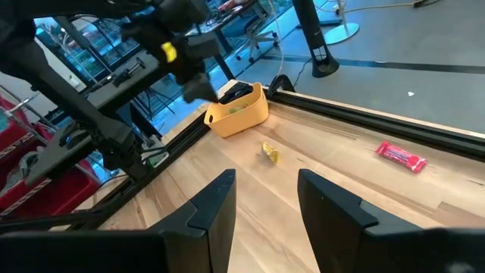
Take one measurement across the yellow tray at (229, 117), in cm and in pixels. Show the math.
Actual size ≈ 14.6 cm
Edges: (208, 126), (265, 99)
Size in the image = √((265 - 208)² + (126 - 99)²) = 63 px
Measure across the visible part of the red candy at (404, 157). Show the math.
Actual size ≈ 6.2 cm
Edges: (380, 145), (422, 167)
Size in the image = √((422 - 380)² + (167 - 145)²) = 47 px
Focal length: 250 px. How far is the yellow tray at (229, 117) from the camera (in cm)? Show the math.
Distance = focal length · actual size / size in the image = 250 · 14.6 / 63 = 57.9 cm
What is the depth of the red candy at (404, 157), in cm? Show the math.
Distance = focal length · actual size / size in the image = 250 · 6.2 / 47 = 33.0 cm
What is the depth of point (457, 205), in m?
0.274
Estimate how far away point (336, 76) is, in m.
2.141
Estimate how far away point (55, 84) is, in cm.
48.6
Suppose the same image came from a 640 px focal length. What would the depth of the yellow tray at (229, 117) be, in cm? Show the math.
Distance = focal length · actual size / size in the image = 640 · 14.6 / 63 = 148.3 cm
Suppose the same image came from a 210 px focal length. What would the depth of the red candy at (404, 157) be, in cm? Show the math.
Distance = focal length · actual size / size in the image = 210 · 6.2 / 47 = 27.7 cm
